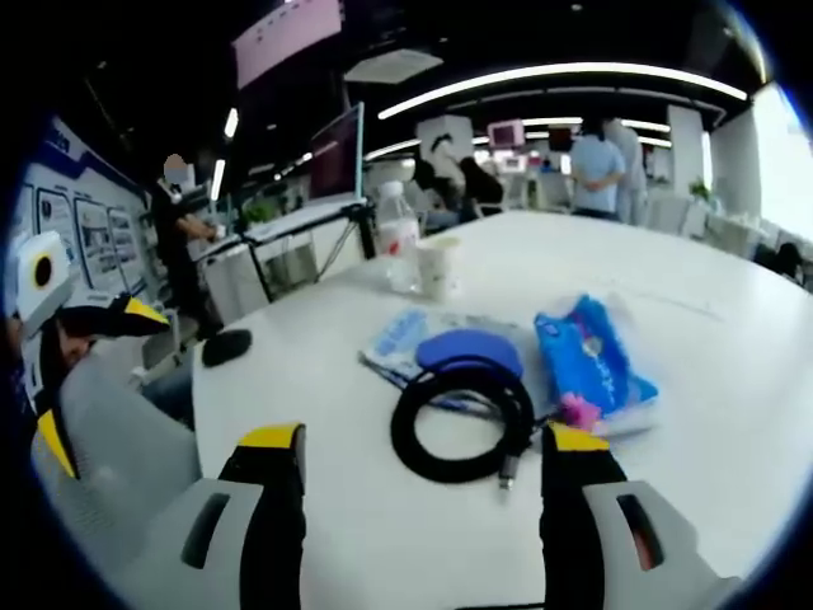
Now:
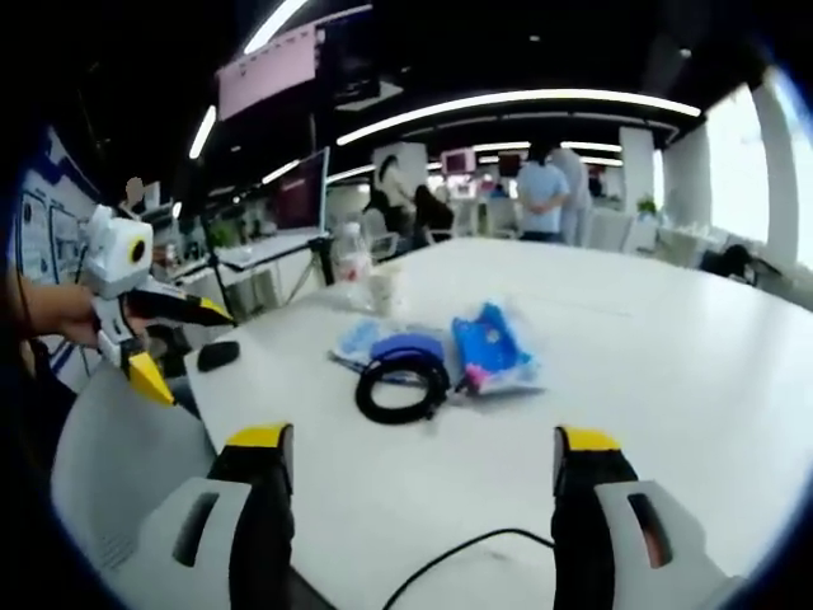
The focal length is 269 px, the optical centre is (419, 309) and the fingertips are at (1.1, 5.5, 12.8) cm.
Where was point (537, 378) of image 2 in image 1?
[654, 410]
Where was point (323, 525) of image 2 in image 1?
out of view
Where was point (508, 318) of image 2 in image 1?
[614, 319]
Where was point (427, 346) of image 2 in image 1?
[497, 353]
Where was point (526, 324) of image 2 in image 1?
[634, 329]
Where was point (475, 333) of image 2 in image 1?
[567, 339]
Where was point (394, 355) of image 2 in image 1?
[452, 365]
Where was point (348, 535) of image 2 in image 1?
out of view
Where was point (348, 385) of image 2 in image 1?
[383, 406]
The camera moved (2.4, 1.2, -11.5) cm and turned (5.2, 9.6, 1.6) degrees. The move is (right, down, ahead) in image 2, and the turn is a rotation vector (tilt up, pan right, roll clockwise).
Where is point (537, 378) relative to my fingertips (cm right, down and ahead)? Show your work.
Same point in image 1: (654, 410)
Lens distortion: too large to triangulate
Estimated depth ≈ 26.9 cm
Right of the camera ≈ 12.9 cm
Down from the camera ≈ 7.5 cm
From the fingertips = (right, down, depth) - fingertips = (12.9, 7.5, 26.9) - (1.1, 5.5, 12.8) = (11.8, 2.0, 14.1) cm
Between the fingers? no
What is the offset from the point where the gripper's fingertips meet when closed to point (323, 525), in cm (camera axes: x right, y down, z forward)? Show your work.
Same point in image 1: out of view, so can't triangulate
Estimated depth ≈ 15.5 cm
Right of the camera ≈ -7.8 cm
Down from the camera ≈ 17.5 cm
From the fingertips = (right, down, depth) - fingertips = (-7.8, 17.5, 15.5) - (1.1, 5.5, 12.8) = (-8.9, 12.0, 2.7) cm
Between the fingers? no
